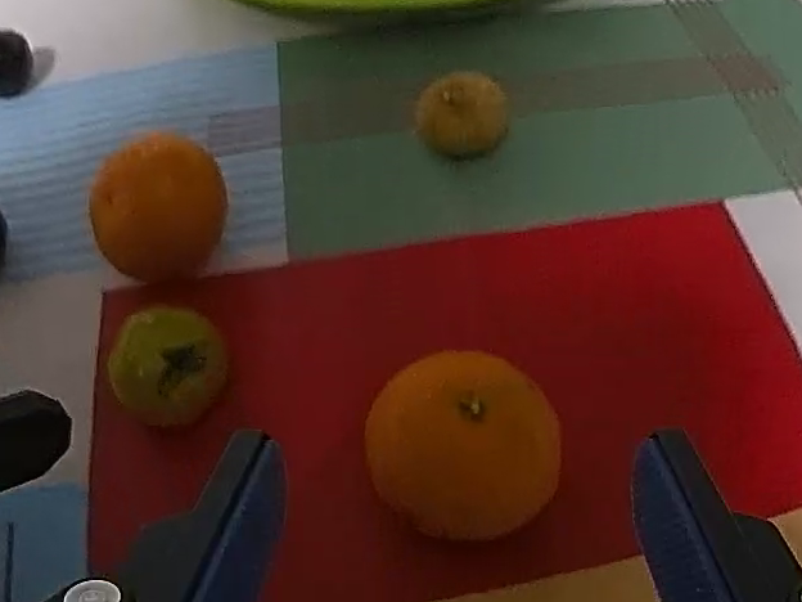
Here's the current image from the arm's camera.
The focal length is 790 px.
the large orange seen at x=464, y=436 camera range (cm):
15.1
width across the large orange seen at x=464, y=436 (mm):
39
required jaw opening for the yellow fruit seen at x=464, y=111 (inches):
1.1
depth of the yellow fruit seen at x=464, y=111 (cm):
23.2
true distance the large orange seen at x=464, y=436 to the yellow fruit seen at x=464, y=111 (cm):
11.1
